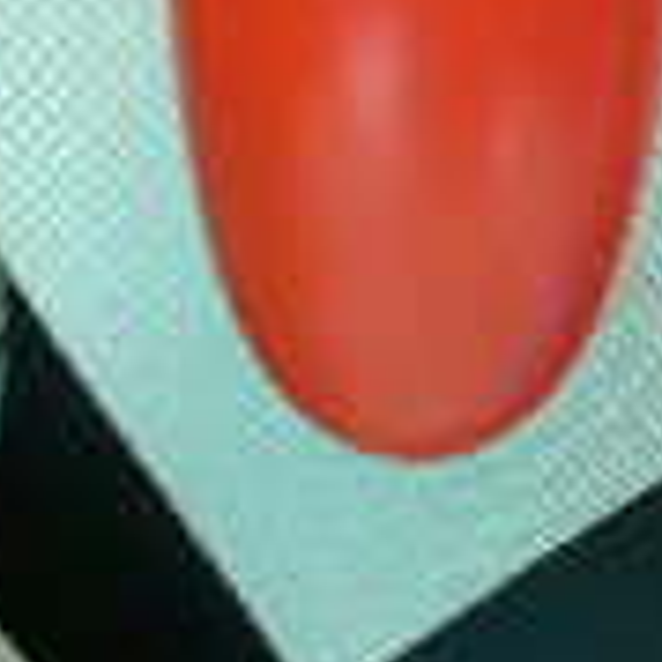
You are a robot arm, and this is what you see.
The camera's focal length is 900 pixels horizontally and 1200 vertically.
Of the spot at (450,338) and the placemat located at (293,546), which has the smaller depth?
Looks like the spot at (450,338).
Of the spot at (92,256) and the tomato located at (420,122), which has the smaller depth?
Looks like the tomato located at (420,122).
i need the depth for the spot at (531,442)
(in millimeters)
I'd say 139 millimeters.
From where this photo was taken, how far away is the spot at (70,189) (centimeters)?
I'd say 12.3 centimeters.
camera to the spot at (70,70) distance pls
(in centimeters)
The depth is 11.7 centimeters.
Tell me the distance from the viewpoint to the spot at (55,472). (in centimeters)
13.8 centimeters, roughly.
